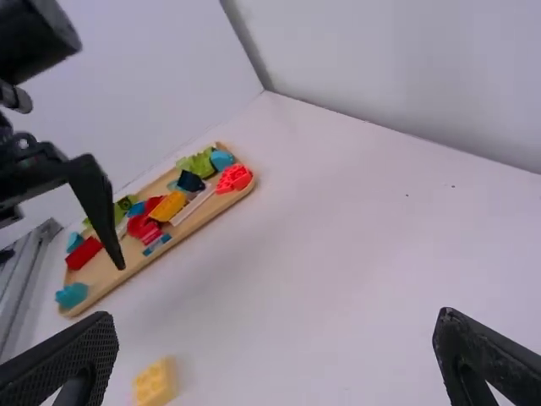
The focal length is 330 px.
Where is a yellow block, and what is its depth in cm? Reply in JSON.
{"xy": [155, 385], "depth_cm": 31.9}
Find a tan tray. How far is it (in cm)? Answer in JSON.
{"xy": [102, 277], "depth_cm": 54.8}
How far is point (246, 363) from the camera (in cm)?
31.5
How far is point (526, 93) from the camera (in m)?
0.309
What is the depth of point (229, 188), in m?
0.559
